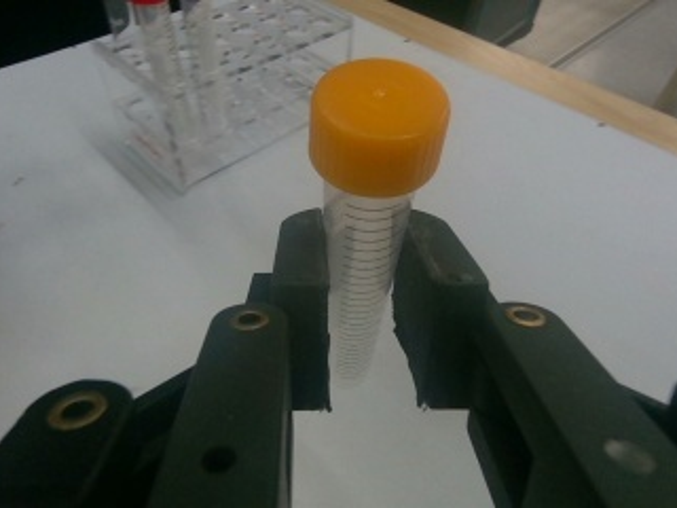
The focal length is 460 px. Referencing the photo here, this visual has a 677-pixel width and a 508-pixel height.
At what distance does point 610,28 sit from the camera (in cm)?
215.9

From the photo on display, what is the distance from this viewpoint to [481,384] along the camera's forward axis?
0.251ft

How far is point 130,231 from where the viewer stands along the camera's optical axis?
27.7 centimetres

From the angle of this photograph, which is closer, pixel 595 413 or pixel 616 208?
pixel 595 413

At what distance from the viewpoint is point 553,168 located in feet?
1.122

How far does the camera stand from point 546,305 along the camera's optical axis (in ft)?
0.856

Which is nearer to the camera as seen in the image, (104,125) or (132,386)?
(132,386)

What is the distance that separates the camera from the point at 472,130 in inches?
14.44

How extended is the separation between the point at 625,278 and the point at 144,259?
285mm

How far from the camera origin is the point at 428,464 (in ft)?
0.663

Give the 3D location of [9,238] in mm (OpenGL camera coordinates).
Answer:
(-196, 9, -267)

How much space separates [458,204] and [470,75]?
7.01 inches

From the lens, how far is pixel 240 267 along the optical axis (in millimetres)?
265

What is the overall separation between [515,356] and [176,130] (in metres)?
0.252

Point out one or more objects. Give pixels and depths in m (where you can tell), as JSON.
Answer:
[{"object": "clear rack", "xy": [218, 73]}, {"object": "orange-capped tube", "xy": [367, 227], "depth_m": 0.076}]

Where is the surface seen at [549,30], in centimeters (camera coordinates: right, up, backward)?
(95.6, 101.5, -209.9)

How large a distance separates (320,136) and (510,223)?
0.266 meters

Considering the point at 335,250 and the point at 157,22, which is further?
the point at 157,22
